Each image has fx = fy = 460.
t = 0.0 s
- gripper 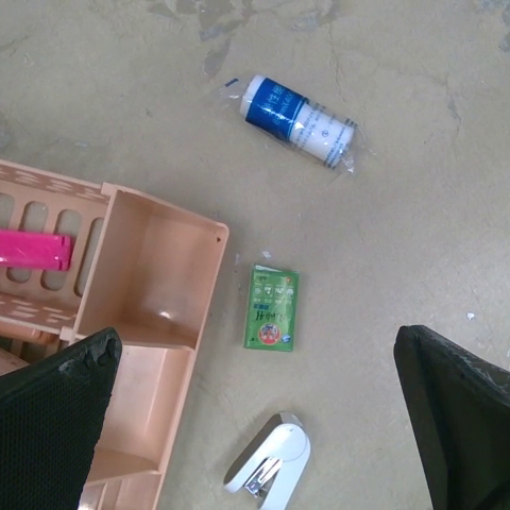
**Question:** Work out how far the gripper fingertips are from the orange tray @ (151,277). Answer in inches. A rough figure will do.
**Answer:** around 8 inches

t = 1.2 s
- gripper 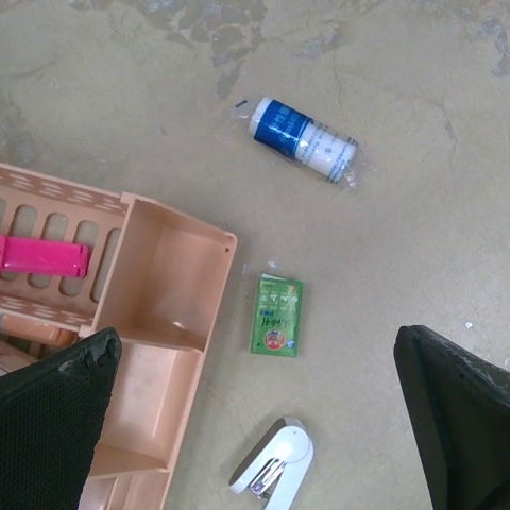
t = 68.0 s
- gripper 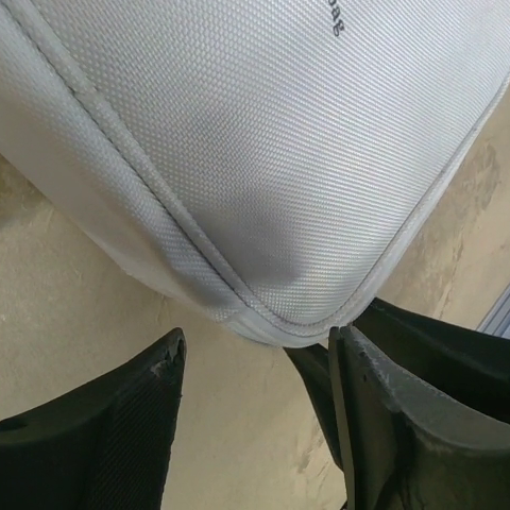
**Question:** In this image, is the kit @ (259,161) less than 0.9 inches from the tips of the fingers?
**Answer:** nope

